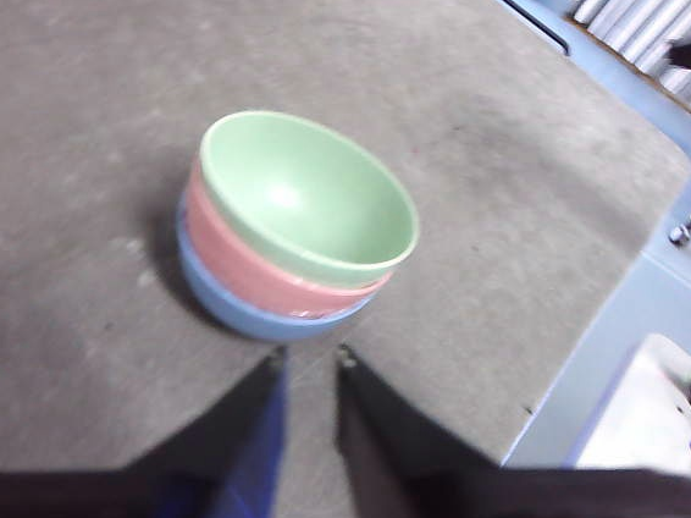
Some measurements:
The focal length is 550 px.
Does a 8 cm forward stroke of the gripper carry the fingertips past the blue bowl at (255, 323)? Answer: No.
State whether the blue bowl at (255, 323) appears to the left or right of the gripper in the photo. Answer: Left.
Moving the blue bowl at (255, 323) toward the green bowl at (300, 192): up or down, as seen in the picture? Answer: Up.
